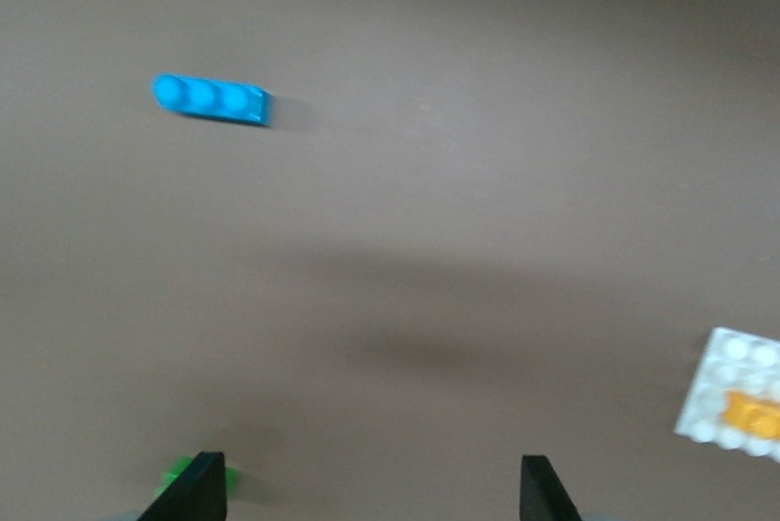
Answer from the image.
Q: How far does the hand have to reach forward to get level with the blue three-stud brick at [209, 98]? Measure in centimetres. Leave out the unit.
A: 31.0
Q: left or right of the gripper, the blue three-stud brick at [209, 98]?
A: left
